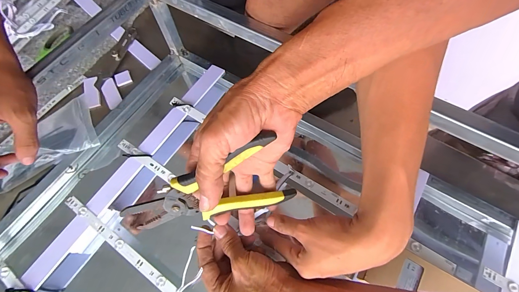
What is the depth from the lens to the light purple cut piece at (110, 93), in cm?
47.5
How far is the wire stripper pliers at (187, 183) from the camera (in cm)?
26.0
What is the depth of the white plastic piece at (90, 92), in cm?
47.4
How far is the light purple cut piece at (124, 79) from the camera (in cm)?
48.9
